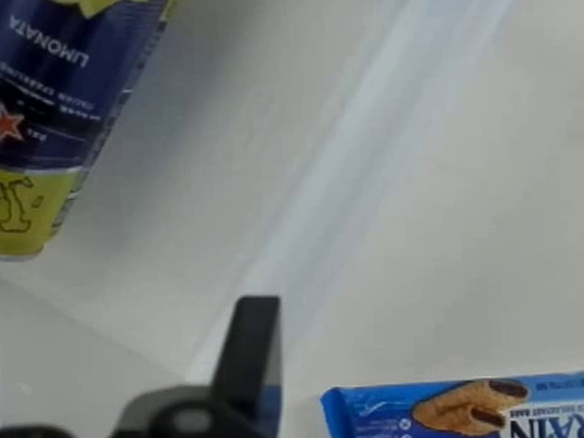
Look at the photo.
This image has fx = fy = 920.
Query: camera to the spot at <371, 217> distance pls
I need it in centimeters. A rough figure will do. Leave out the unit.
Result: 36
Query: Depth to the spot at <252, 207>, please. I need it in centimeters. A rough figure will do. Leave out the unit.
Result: 36
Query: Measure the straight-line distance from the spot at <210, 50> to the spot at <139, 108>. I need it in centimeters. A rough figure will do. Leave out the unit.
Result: 4
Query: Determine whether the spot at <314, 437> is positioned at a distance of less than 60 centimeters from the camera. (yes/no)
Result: yes
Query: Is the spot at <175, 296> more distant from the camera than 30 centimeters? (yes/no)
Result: yes
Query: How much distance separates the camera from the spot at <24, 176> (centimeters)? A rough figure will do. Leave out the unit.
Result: 31
